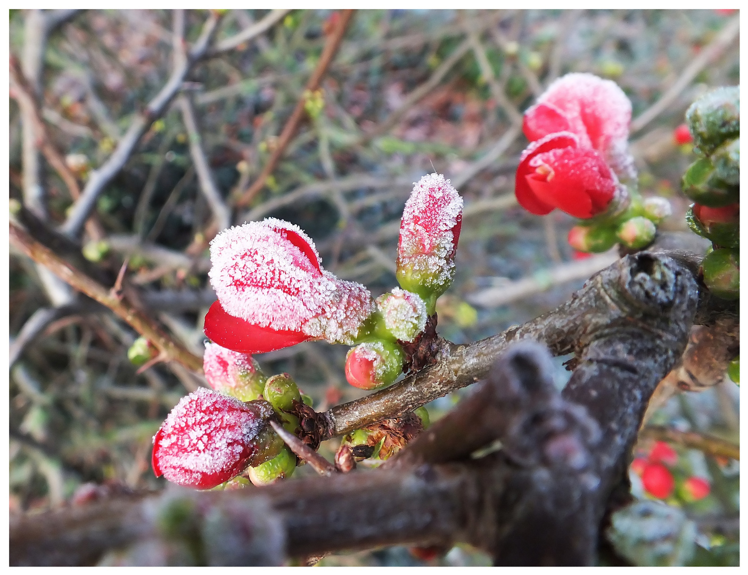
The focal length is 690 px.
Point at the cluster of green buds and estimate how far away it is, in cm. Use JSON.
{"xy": [716, 186], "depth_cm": 10.2}
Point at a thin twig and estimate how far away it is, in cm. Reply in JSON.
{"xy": [136, 133], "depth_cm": 22.8}
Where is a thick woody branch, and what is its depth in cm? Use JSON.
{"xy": [429, 494], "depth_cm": 7.4}
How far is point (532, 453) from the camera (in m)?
0.074
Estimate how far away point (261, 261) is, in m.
0.105
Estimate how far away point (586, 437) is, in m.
0.076
